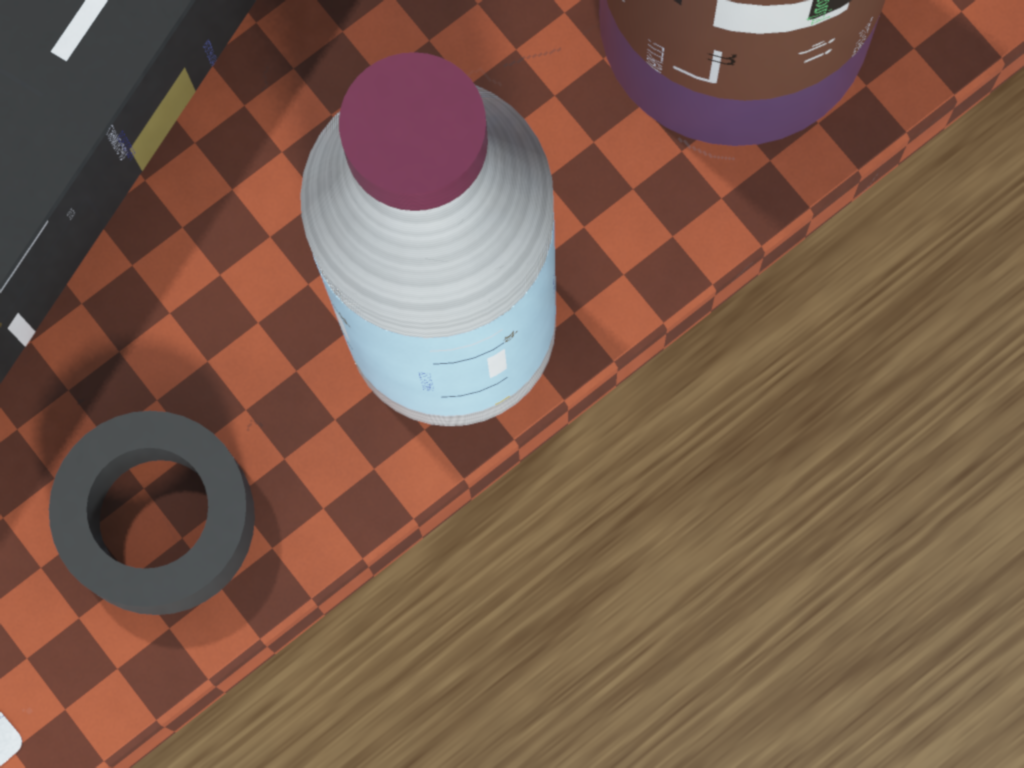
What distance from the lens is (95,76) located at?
65.6 centimetres

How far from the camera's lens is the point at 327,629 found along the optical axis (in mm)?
1401

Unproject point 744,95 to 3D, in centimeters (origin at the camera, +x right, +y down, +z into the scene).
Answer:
(6.0, -7.5, 65.3)

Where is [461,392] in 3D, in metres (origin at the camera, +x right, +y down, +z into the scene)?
(-0.013, 0.002, 0.639)

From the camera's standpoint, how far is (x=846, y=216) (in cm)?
144.3

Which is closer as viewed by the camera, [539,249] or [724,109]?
[539,249]

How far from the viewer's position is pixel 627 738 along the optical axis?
4.543ft

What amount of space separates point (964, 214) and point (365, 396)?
820mm

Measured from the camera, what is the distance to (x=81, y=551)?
65.8cm

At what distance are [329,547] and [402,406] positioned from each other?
0.141ft

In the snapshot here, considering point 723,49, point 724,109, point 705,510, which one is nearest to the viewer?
point 723,49

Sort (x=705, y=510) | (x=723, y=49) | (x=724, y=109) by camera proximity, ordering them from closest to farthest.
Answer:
1. (x=723, y=49)
2. (x=724, y=109)
3. (x=705, y=510)

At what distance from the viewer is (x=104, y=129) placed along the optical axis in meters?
0.653

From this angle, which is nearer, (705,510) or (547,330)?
(547,330)

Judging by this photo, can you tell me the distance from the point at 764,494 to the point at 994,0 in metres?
0.727

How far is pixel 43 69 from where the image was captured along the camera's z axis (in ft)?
2.154

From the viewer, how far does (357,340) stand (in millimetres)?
616

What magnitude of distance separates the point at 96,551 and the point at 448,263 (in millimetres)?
164

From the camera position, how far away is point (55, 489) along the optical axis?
0.662 metres

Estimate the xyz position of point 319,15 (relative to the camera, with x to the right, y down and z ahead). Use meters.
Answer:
(-0.054, -0.103, 0.707)

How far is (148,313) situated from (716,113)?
0.164 meters

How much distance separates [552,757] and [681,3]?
0.835 m
